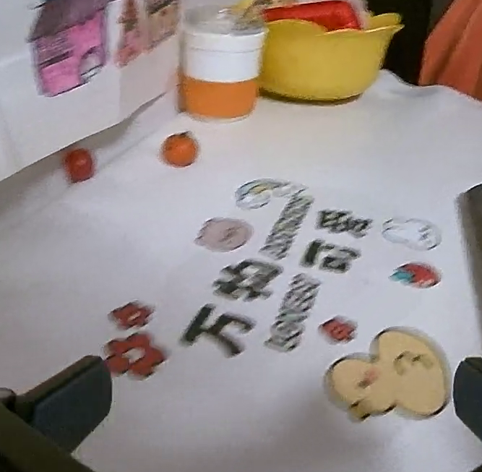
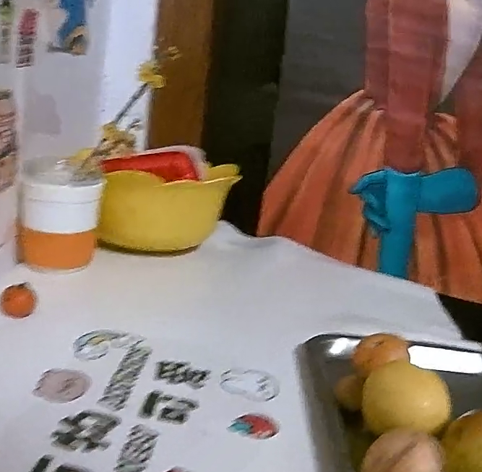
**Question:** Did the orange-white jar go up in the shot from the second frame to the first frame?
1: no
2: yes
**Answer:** 2

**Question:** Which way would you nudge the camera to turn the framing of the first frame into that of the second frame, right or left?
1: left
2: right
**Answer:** 2

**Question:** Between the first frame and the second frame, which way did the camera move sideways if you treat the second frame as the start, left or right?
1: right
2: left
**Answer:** 2

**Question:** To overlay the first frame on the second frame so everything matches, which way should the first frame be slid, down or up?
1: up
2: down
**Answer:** 2

